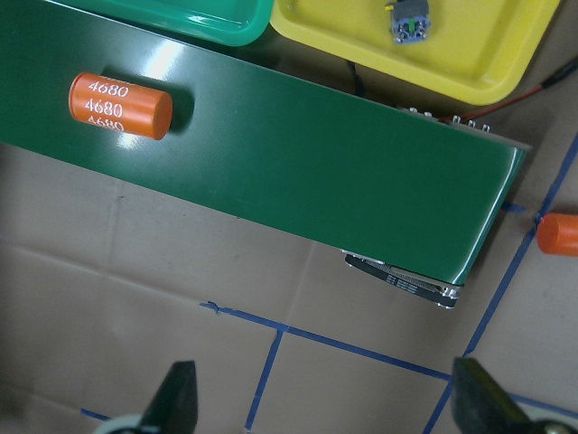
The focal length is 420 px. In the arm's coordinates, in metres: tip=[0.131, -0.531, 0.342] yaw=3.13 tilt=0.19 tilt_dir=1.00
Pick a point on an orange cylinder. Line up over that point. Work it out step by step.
Orange cylinder: pixel (101, 101)
Spot straight below the gripper: (330, 207)
Offset right in the image ~ -0.208 m
Offset up in the image ~ 0.106 m
Image right, in the arm's axes = (cos(yaw), sin(yaw)) = (cos(3.13), sin(3.13)) = (-1.000, 0.012)
Image up, in the arm's axes = (-sin(yaw), cos(yaw)) = (-0.012, -1.000)
Move = offset right * image right + offset up * image up = -0.208 * (-1.000, 0.012) + 0.106 * (-0.012, -1.000) = (0.207, -0.108) m
Goal = tip + move = (0.131, -0.531) + (0.207, -0.108) = (0.338, -0.639) m
Length of the move = sqrt(0.207**2 + (-0.108)**2) = 0.233 m
Lined up before the move (within 0.02 m)? 0.233 >= 0.02, so no
